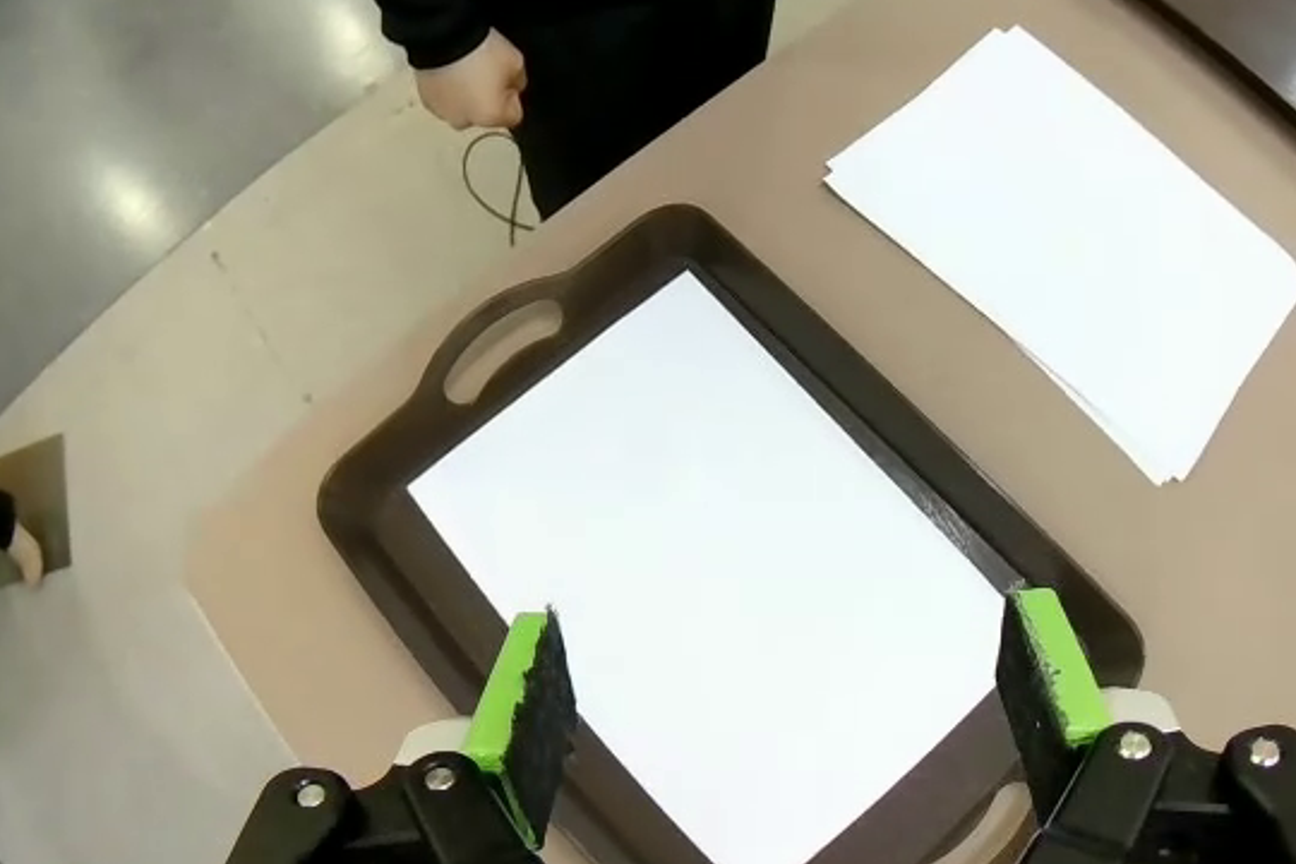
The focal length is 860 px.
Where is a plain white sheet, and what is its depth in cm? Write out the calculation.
Pixel: (778, 634)
Opposite edges: (545, 382), (898, 777)
Span in pixels = √((898 − 545)² + (777 − 382)²) = 530 px
True span ≈ 29.7 cm
Distance = focal length × true span ÷ span in pixels = 860 × 29.7 ÷ 530 = 48.2 cm
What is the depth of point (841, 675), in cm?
44.1
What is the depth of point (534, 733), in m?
0.12
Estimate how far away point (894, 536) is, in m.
0.47
